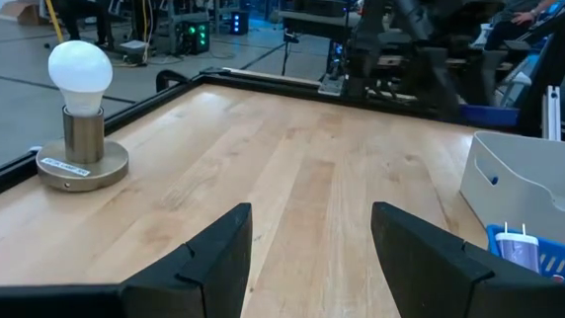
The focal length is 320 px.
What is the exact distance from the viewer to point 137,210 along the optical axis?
0.348m

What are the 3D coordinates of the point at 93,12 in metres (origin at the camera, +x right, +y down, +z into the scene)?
(-2.506, -1.943, 4.173)

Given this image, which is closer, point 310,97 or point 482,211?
point 482,211

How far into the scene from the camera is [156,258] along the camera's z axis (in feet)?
0.958

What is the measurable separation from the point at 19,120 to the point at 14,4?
3805 mm

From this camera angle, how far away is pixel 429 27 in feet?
1.159

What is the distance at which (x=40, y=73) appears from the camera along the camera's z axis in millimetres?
3408

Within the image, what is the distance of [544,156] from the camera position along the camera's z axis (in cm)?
43.1

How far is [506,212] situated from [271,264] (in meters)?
0.258

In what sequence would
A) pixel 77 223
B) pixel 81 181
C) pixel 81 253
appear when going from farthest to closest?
pixel 81 181 → pixel 77 223 → pixel 81 253

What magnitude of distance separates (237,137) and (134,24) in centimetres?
469.4

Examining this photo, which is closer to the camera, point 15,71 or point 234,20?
point 15,71

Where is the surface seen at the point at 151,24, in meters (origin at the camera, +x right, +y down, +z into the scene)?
(-1.831, -1.885, 4.427)

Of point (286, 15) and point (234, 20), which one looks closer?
point (286, 15)

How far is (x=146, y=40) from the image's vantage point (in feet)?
14.521

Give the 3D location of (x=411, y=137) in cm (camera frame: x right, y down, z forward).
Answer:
(24.4, -4.0, 60.5)

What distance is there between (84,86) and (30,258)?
0.173 metres

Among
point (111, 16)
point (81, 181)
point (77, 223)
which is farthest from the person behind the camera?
point (111, 16)

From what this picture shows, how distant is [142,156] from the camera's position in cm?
45.0

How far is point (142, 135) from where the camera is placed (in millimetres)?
506

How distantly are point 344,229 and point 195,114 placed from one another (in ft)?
1.252

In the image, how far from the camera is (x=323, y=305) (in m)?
0.265

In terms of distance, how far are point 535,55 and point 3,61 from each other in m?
4.913
